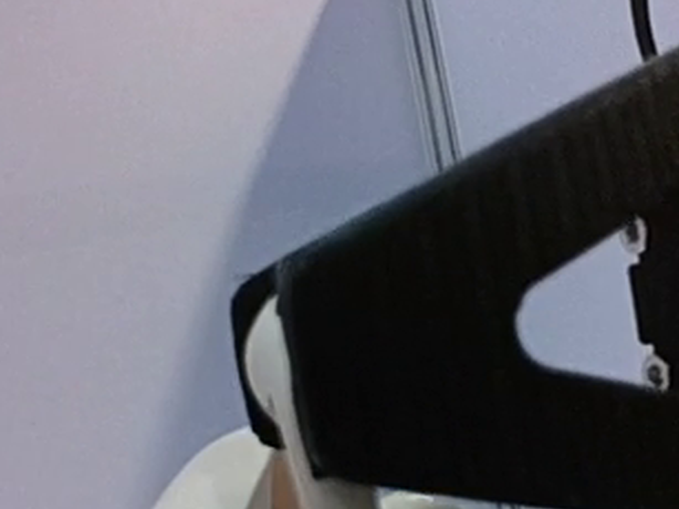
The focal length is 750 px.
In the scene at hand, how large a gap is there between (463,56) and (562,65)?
13.8 cm

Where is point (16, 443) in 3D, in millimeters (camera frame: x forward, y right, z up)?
(517, -244, -135)

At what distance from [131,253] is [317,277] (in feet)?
1.936

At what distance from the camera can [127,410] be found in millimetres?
591

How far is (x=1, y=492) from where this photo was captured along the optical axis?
50.1 cm

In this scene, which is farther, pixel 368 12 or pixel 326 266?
pixel 368 12

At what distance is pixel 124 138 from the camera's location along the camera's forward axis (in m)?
0.621

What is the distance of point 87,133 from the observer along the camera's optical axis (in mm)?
594

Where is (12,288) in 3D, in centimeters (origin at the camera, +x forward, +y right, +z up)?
(53.4, -24.8, -2.1)

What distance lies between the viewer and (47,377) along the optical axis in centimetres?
54.5

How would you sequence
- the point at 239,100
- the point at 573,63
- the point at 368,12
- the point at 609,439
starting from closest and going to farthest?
the point at 609,439, the point at 239,100, the point at 573,63, the point at 368,12

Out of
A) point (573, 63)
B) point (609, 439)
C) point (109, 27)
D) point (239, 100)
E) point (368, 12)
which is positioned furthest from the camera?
point (368, 12)

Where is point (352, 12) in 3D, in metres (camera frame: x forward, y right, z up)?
(0.854, 0.012, 0.284)

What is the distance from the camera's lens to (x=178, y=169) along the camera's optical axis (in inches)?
25.91

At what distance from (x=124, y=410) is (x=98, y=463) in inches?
1.94

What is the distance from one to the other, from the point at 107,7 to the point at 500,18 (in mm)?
472

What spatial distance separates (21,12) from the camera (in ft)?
1.829

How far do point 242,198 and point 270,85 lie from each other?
0.415 feet

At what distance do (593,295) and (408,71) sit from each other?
1.163 ft

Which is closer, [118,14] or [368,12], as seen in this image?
[118,14]

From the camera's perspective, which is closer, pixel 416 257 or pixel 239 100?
pixel 416 257

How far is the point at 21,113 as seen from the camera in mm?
555

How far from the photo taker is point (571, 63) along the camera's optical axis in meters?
0.814
